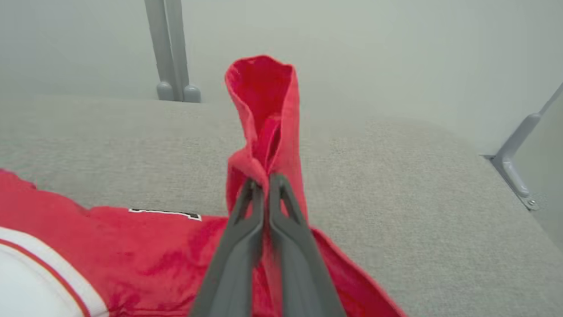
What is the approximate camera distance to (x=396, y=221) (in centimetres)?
30.0

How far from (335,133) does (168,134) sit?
22.6 centimetres

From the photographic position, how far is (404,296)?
243 millimetres

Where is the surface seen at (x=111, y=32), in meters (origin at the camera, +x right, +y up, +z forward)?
(-0.388, 0.290, 0.608)

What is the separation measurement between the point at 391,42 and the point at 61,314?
28.66 inches

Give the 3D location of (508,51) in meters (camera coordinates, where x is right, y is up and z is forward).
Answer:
(0.532, 0.251, 0.693)

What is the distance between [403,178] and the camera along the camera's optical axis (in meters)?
0.353

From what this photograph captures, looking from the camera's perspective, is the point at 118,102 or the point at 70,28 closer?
the point at 118,102

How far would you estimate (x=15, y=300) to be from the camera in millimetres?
169

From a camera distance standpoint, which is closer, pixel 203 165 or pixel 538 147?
pixel 203 165

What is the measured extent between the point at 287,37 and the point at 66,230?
573mm

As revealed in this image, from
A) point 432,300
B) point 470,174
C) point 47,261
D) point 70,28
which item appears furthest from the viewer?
point 70,28

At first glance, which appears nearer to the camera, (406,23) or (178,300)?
(178,300)

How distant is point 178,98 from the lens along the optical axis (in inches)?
28.67

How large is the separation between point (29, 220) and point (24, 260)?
3.5 centimetres

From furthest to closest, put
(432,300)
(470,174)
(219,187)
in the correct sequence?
1. (470,174)
2. (219,187)
3. (432,300)

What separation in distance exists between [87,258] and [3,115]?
0.989 feet

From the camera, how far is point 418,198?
33.1 cm

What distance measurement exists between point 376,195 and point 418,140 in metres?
0.157

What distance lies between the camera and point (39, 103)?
1.209 ft

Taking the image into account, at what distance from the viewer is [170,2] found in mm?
573

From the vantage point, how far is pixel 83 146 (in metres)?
0.310

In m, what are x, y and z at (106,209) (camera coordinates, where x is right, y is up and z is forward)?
(-0.159, -0.047, 0.242)
